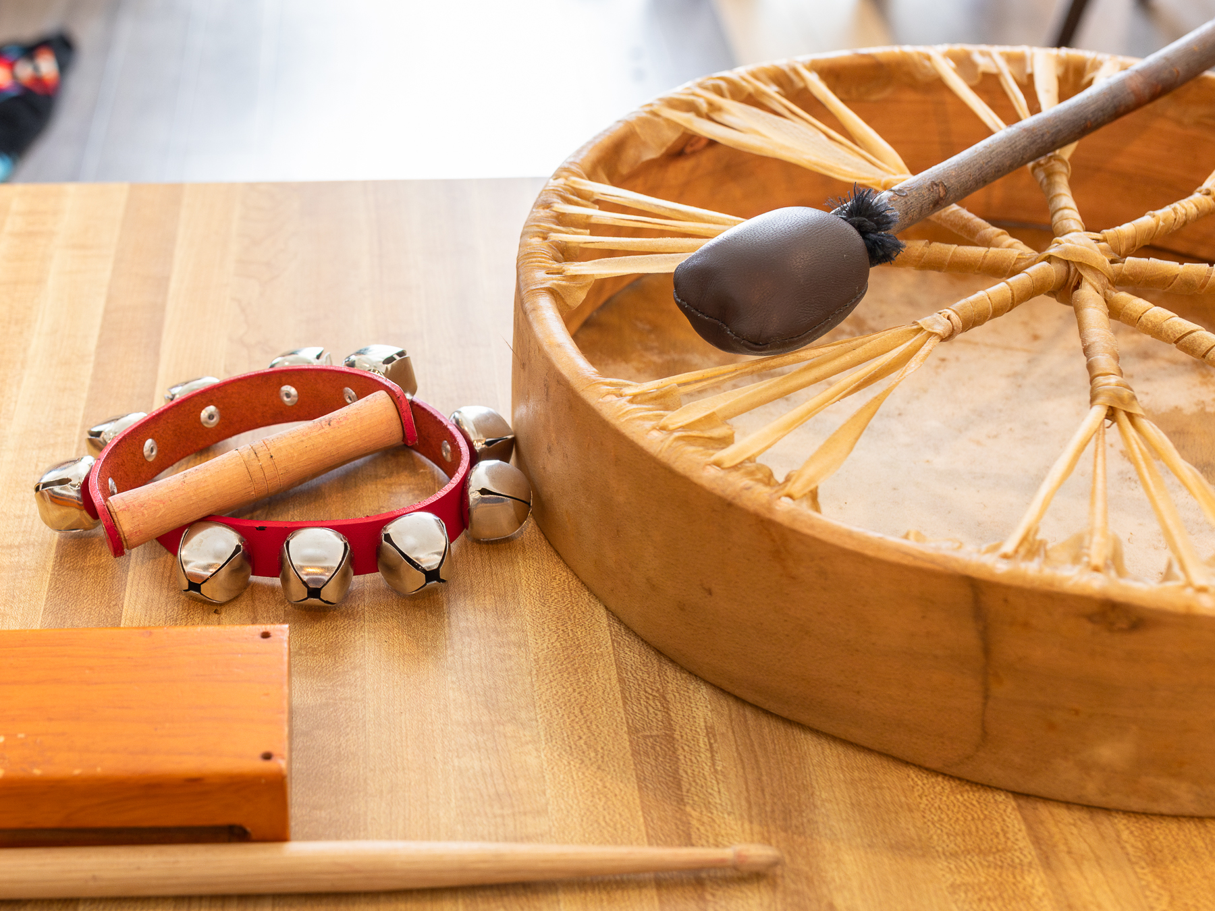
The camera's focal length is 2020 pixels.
Do you know how wide the tapered wooden dowel @ column 258, row 468 is (centimeters)? Just the number.
=> 1.9
The leather padded beater head vs the red leather bell strap @ column 268, row 411, which is nearer the lens?
=> leather padded beater head
Find the true width of the leather padded beater head. I need it in centimeters. Just the number.
=> 4.3
